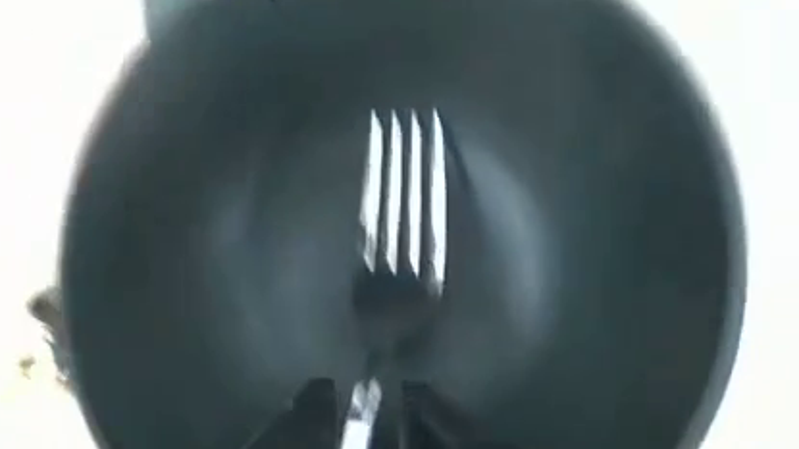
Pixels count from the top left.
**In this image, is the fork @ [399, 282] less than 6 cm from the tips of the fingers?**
Nope

